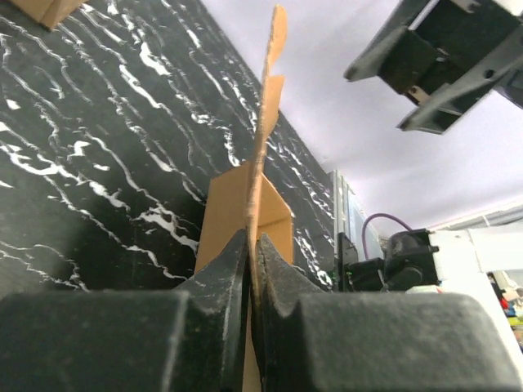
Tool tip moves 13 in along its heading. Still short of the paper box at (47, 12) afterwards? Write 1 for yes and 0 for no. 0
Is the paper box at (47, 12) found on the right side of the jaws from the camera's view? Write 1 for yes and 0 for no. 0
